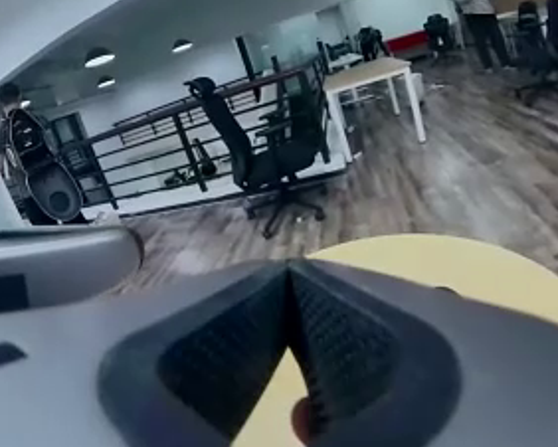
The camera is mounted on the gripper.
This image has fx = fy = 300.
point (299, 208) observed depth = 2365 millimeters.
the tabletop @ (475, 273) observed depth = 445 millimeters.
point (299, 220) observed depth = 2208 millimeters.
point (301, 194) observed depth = 2518 millimeters.
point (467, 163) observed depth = 2004 millimeters.
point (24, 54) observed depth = 2394 millimeters.
